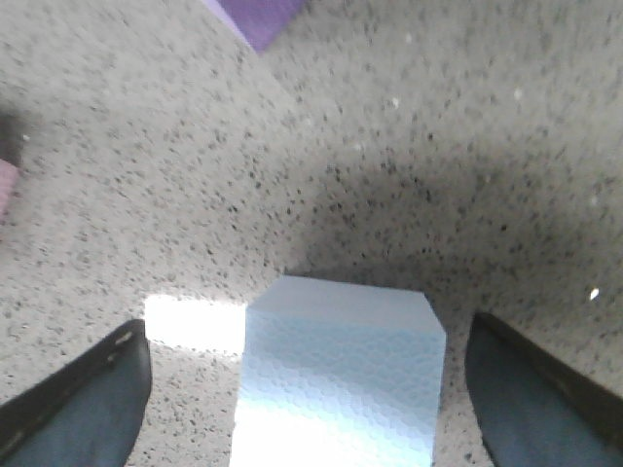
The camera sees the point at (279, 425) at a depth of 5.6 in.
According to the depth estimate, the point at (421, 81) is 7.6 in from the camera.
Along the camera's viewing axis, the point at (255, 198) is 8.0 in out.
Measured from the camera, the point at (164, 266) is 8.2 in away.
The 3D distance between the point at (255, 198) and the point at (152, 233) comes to 1.9 in.
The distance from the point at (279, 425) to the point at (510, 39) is 6.4 in.
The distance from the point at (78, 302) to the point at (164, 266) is 1.7 in.
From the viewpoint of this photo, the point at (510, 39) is 7.4 in away.
